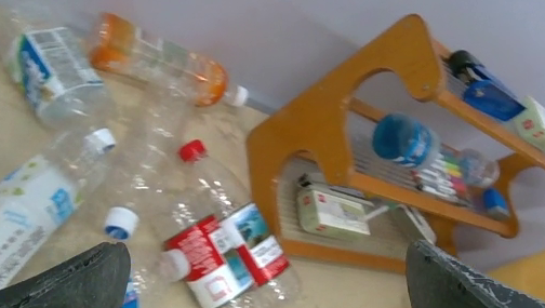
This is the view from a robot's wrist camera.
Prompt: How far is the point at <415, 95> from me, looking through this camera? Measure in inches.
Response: 19.2 inches.

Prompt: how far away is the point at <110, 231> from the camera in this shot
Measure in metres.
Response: 0.463 metres.

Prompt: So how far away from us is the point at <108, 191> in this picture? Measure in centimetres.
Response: 47.7 centimetres.

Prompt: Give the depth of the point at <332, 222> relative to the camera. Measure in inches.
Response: 26.1 inches.

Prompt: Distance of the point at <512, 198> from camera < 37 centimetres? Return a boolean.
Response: False

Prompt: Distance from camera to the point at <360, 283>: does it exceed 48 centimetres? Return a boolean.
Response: True

